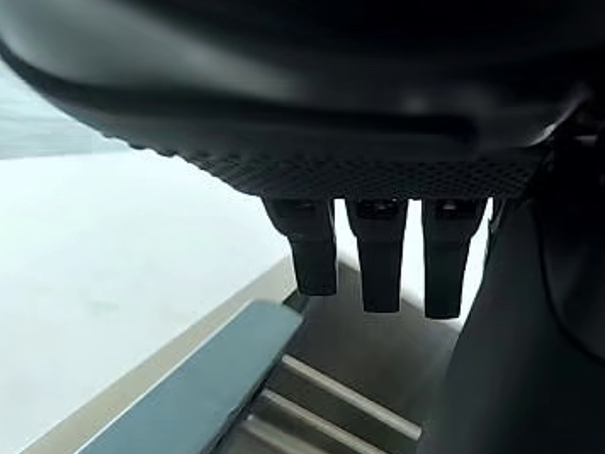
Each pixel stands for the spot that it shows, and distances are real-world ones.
Q: Can you estimate how far the spot at x=359, y=97 is from the spot at x=446, y=412?
A: 4.4 centimetres
Q: From the camera's viewpoint, is the spot at x=497, y=179 closer in than the spot at x=245, y=293? (yes/no)
A: yes
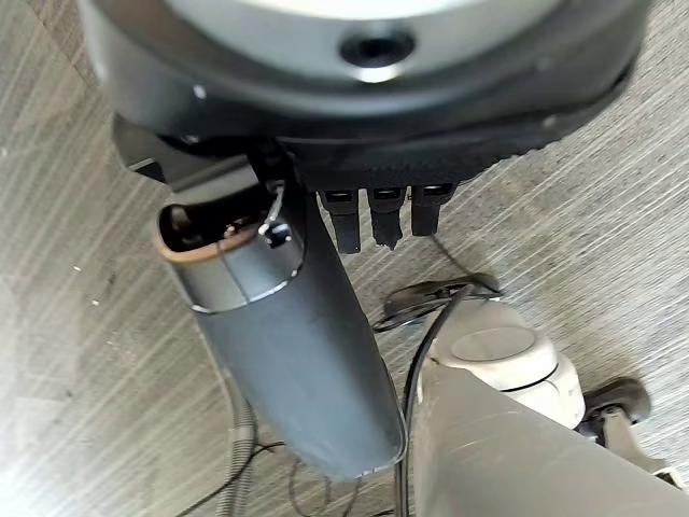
Q: Can you estimate how far the spot at x=47, y=374 is from the spot at x=24, y=397?
A: 21.4 centimetres
Q: From the camera's viewpoint, is the spot at x=550, y=379 closer in than the spot at x=47, y=374? (yes/no)
A: yes
